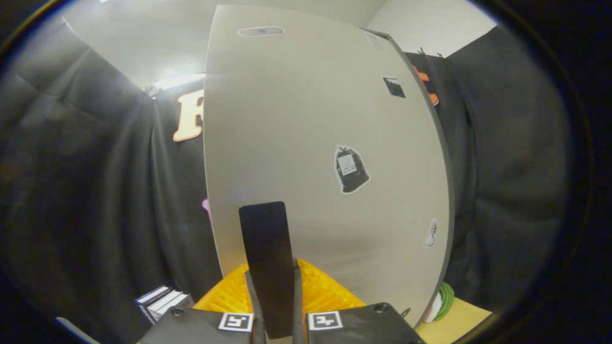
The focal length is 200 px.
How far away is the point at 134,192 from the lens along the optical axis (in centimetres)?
57.2

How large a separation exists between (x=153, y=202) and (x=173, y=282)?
1.402 ft

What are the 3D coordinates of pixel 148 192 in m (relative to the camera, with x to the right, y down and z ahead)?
(-0.665, 0.098, 0.653)

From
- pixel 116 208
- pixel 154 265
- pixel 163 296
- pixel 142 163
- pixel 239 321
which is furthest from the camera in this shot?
pixel 142 163

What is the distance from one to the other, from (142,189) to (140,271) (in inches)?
15.56

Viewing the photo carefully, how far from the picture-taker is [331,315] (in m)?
0.06

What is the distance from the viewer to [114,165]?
18.81 inches

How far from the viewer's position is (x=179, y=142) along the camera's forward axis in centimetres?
71.2

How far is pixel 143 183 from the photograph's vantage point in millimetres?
630

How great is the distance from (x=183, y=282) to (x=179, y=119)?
0.84 metres

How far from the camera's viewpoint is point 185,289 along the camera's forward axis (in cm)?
58.7

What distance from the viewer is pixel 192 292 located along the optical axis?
0.59m

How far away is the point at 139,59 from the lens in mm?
981

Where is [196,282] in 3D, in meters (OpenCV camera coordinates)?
(-0.429, 0.518, 0.601)

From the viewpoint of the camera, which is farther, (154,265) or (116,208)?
(154,265)

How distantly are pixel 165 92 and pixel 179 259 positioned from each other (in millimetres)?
972

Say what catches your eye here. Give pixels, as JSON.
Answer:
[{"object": "flat black handle", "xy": [265, 233]}]
